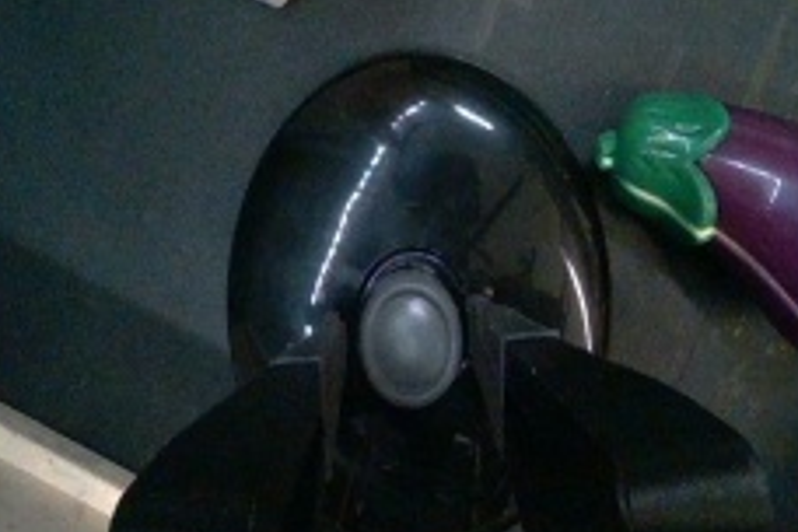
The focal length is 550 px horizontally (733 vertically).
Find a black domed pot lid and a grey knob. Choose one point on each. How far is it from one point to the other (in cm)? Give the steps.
Black domed pot lid: at (404, 190), depth: about 15.0 cm
Grey knob: at (411, 337), depth: about 14.0 cm
Offset in the image plane: about 2.9 cm
Depth offset = 15.0 - 14.0 = 1.0 cm
Total distance = sqrt(offset in the image plane^2 + depth offset^2) = sqrt(2.9^2 + 1.0^2) = 3.1 cm
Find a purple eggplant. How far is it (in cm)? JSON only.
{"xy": [750, 187], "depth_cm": 12.8}
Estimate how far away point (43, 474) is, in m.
0.168
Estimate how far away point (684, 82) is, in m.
0.152
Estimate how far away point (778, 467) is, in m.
0.161
